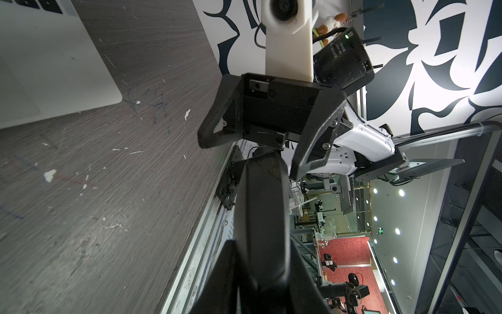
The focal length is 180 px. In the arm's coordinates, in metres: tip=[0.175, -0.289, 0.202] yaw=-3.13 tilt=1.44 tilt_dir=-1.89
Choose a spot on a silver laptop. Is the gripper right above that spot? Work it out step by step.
Silver laptop: pixel (56, 80)
Spot straight below the gripper: (47, 276)
Offset right in the picture ≈ -0.093 m (as if seen from straight overhead; perspective puts the point's pixel right of the landing spot)
Offset up in the picture ≈ 0.137 m
Picture right, in the arm's axes = (cos(yaw), sin(yaw)) = (cos(-3.13), sin(-3.13)) = (-1.000, -0.012)
Picture up, in the arm's axes = (-sin(yaw), cos(yaw)) = (0.012, -1.000)
Move = offset right * picture right + offset up * picture up = -0.093 * (-1.000, -0.012) + 0.137 * (0.012, -1.000) = (0.095, -0.136) m
Target = tip + move = (0.175, -0.289) + (0.095, -0.136) = (0.270, -0.425) m
Length of the move = sqrt(0.095^2 + (-0.136)^2) = 0.166 m
Lined up (within 0.02 m)? 0.166 >= 0.02, so no
